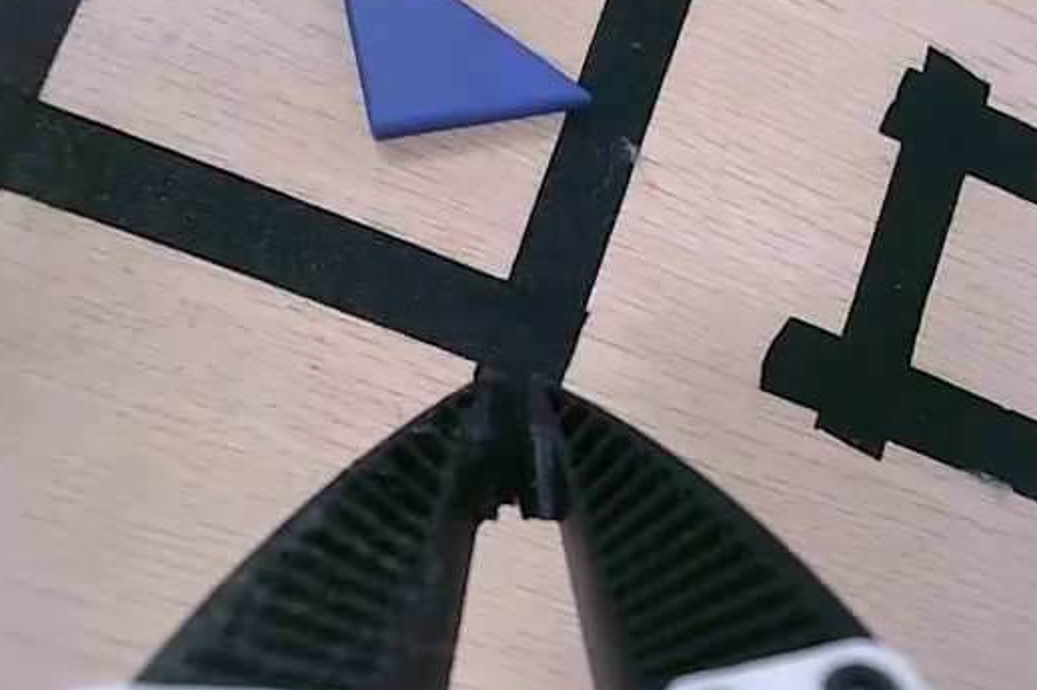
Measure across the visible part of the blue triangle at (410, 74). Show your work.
Actual span ≈ 3.4 cm
Opposite edges: (370, 130), (462, 2)
Apparent span = √((462 − 370)² + (130 − 2)²) = 158 px
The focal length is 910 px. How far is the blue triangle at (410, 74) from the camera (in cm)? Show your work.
Distance = focal length × actual span / apparent span = 910 × 3.4 / 158 = 19.6 cm
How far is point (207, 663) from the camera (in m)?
0.082
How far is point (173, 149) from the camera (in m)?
0.185
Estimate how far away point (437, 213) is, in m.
0.195
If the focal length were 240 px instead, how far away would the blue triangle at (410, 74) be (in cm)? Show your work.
Distance = focal length × actual span / apparent span = 240 × 3.4 / 158 = 5.2 cm
